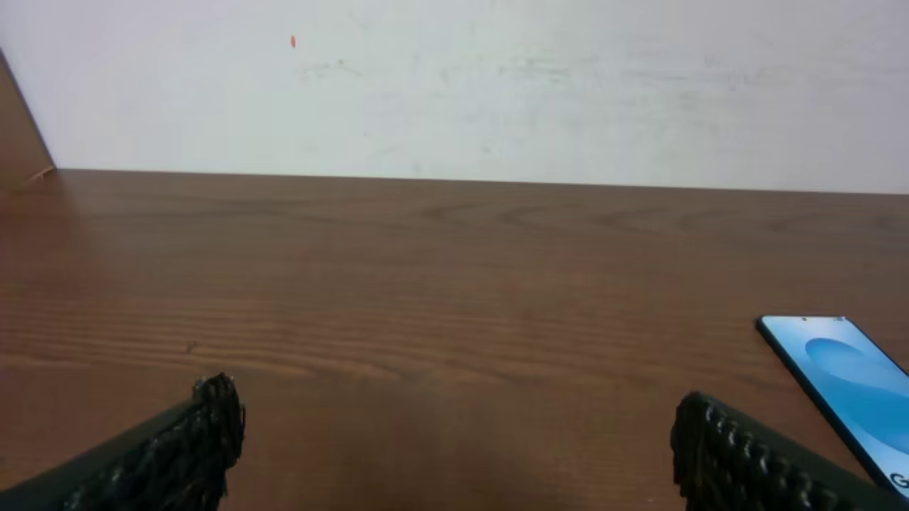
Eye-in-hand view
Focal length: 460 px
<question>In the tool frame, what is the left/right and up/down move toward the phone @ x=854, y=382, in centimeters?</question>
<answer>Right 27.3 centimeters, then down 14.4 centimeters.</answer>
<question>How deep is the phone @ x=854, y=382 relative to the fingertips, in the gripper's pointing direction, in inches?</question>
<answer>Around 6.8 inches.</answer>
